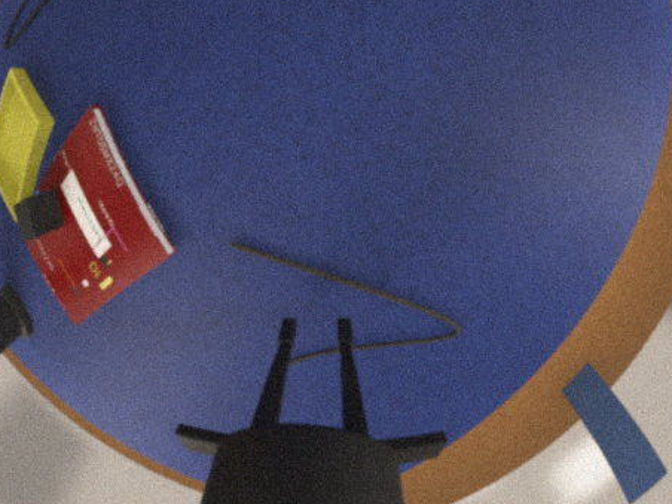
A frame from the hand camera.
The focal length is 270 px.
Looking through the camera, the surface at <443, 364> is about 213 millimetres away.
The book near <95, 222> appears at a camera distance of 145 millimetres.
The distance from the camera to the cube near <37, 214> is 114 millimetres.
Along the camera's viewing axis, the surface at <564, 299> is 194 millimetres out.
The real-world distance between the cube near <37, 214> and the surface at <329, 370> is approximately 273 millimetres.
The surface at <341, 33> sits 117 millimetres from the camera.
